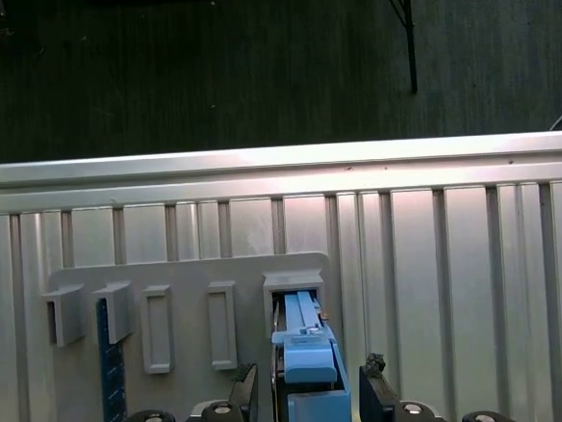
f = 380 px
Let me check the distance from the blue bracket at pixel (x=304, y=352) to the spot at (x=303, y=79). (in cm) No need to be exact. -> ~107 centimetres
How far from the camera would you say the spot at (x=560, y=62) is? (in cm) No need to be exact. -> Its depth is about 111 centimetres.
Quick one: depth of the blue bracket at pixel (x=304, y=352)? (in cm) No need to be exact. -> 12 centimetres, roughly.
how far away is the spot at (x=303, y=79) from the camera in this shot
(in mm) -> Estimated at 1107 millimetres.
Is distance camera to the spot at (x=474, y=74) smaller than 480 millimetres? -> No.
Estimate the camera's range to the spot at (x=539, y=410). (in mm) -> Estimated at 273 millimetres.
